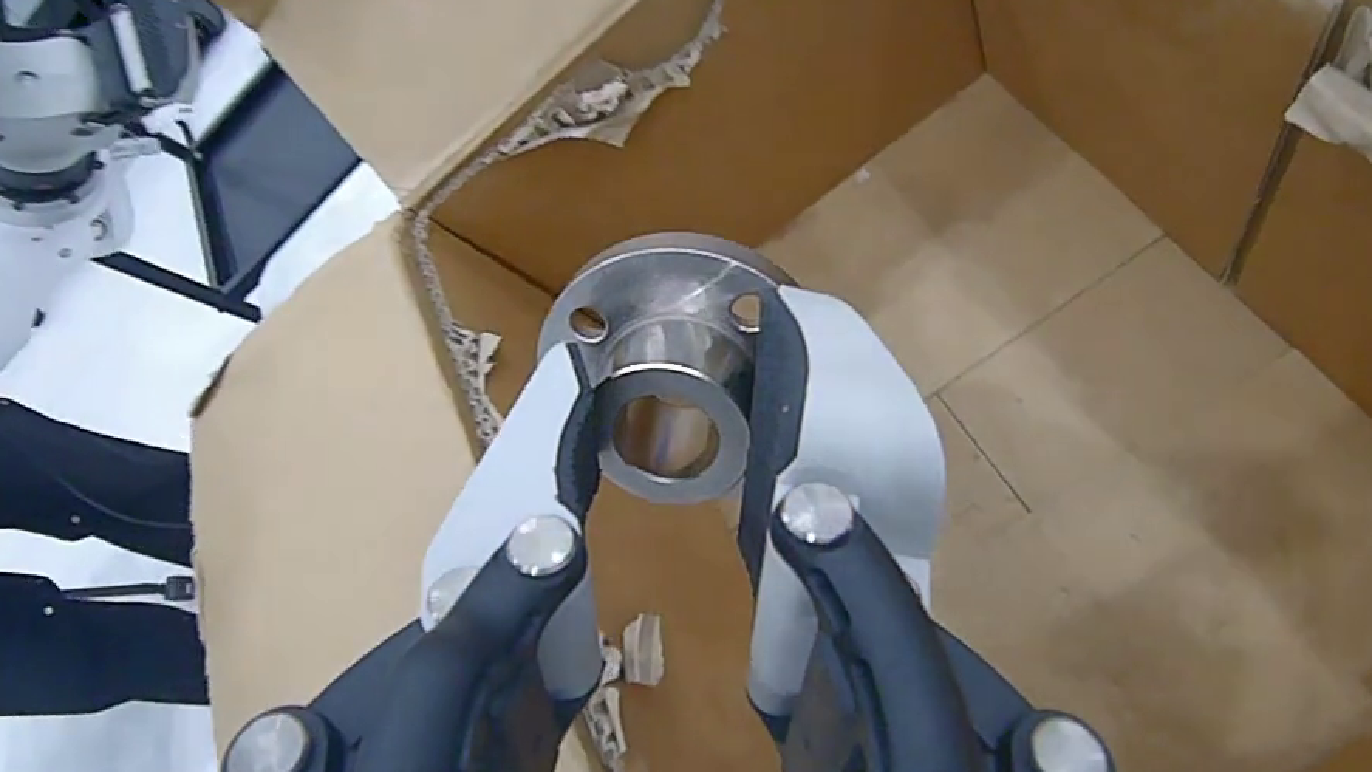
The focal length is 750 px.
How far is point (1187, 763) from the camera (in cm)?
23.9
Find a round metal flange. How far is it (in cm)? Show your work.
Pixel: (658, 322)
Opposite edges: (621, 487), (685, 233)
Span in pixels = √((685 − 621)² + (487 − 233)²) = 262 px
Physical span ≈ 4.4 cm
Distance from the camera = focal length × physical span ÷ span in pixels = 750 × 4.4 ÷ 262 = 12.6 cm
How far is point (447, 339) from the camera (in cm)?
24.8
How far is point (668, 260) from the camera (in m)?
0.126
